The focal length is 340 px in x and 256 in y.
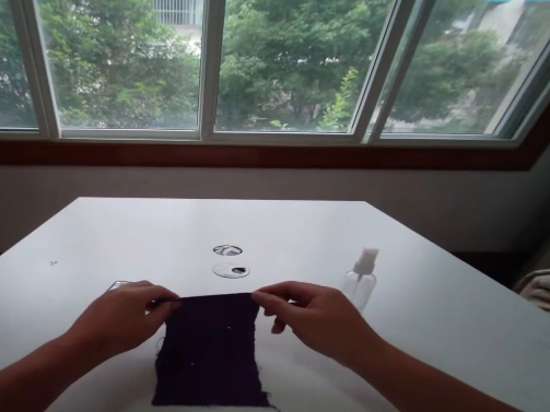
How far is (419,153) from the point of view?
2.048 meters

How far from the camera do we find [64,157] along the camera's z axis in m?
1.638

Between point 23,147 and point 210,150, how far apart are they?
889 millimetres

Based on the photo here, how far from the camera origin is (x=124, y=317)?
28.9cm

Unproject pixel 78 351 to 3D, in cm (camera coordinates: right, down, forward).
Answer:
(-17.0, 16.8, 24.4)

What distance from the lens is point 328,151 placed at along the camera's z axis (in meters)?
1.839

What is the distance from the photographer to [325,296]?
347 millimetres

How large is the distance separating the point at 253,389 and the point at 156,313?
0.149 m

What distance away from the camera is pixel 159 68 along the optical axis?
7724 mm

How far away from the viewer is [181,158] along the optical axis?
5.868 feet

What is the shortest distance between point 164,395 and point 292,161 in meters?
1.730

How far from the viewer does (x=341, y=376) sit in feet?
1.202

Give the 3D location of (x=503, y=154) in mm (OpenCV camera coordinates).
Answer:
(1085, -290, 2205)

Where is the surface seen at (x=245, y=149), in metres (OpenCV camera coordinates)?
(-0.157, -0.339, 1.753)

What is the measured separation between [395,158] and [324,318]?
6.060 feet

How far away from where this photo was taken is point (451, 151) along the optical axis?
2.079 metres
